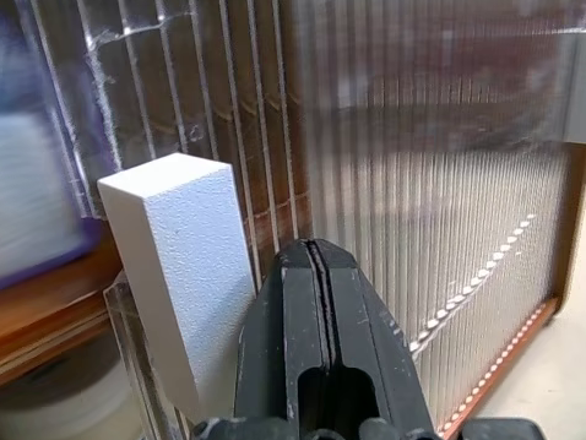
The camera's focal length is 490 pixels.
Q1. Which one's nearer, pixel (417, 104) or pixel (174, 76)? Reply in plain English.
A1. Pixel (174, 76) is in front.

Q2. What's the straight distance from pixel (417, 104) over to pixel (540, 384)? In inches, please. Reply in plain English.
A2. The distance is about 7.8 inches.

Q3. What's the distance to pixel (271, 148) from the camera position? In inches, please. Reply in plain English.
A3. Depth: 4.7 inches.

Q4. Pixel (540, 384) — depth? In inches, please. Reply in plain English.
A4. About 10.6 inches.

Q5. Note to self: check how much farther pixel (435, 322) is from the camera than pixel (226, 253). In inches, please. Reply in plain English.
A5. Pixel (435, 322) is farther by 4.0 inches.

